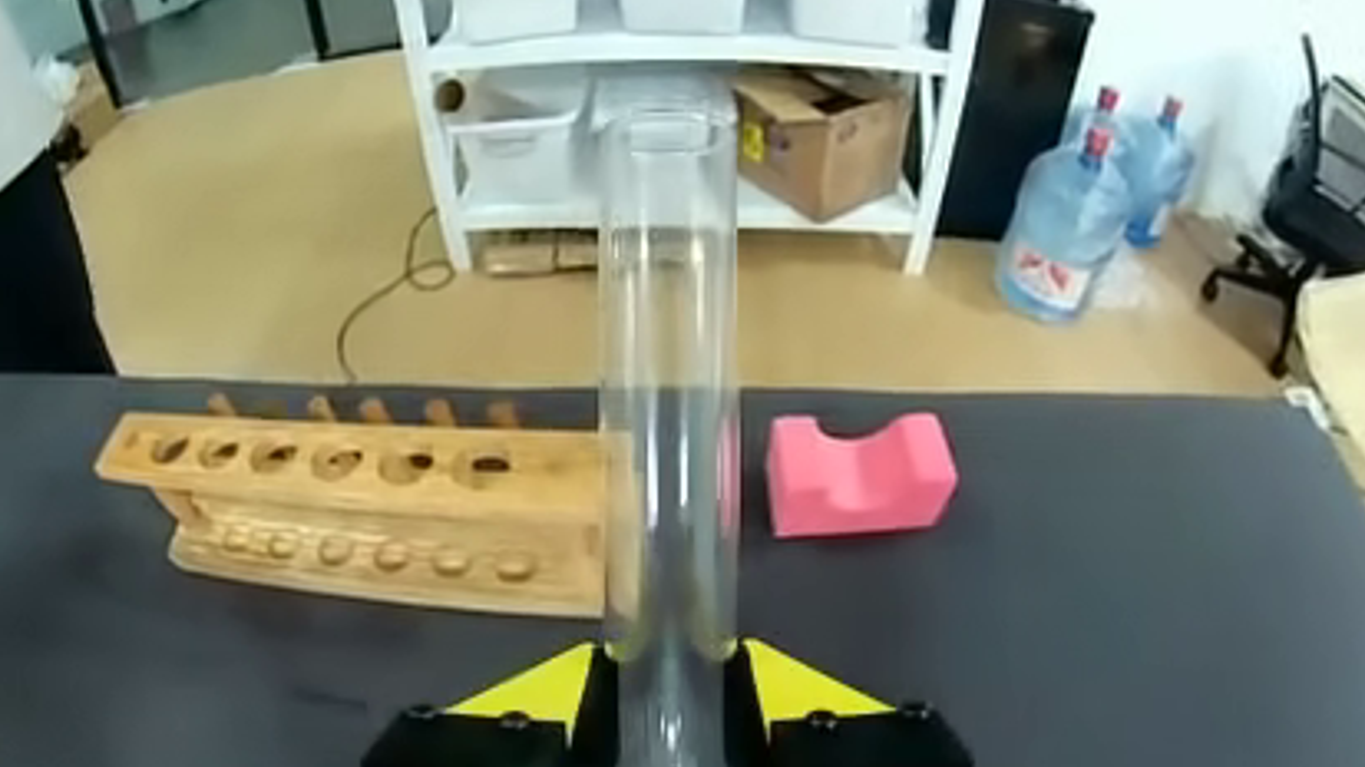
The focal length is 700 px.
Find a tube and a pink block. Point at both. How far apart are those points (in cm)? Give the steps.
Tube: pixel (665, 279), depth ≈ 10.7 cm
Pink block: pixel (880, 484), depth ≈ 30.9 cm
Offset in the image plane ≈ 10.7 cm
Depth offset = 30.9 - 10.7 = 20.2 cm
Total distance = √(offset in the image plane² + depth offset²) = √(10.7² + 20.2²) = 22.9 cm
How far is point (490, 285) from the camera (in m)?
1.645
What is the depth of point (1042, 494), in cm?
33.7
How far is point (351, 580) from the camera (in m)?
0.282
